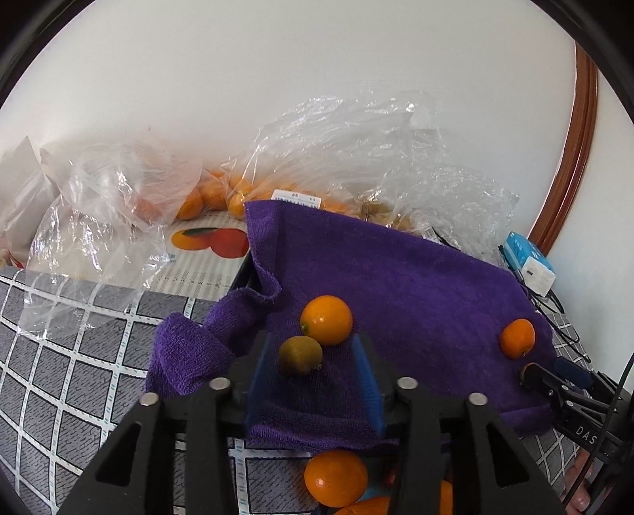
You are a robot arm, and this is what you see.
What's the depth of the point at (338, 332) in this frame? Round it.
Approximately 15 cm
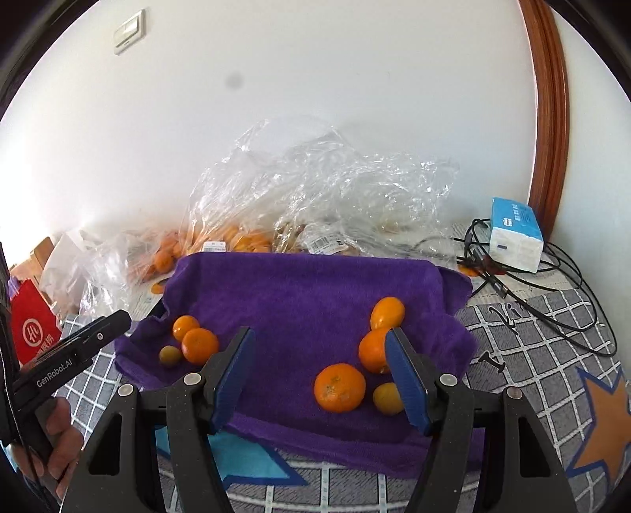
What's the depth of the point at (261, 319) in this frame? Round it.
Approximately 26 cm
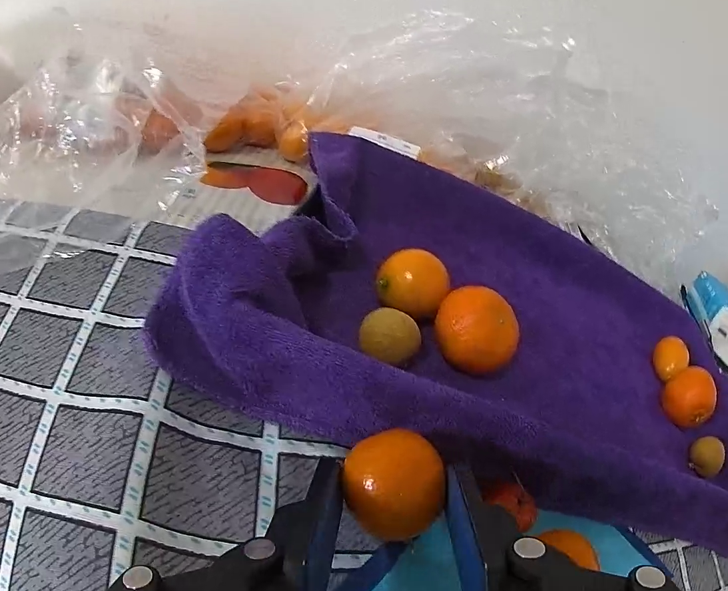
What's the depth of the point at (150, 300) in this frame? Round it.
Approximately 16 cm
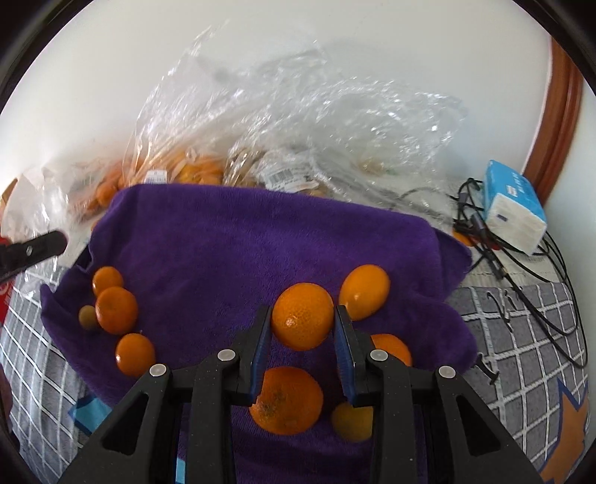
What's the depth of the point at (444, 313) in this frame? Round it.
Approximately 12 cm
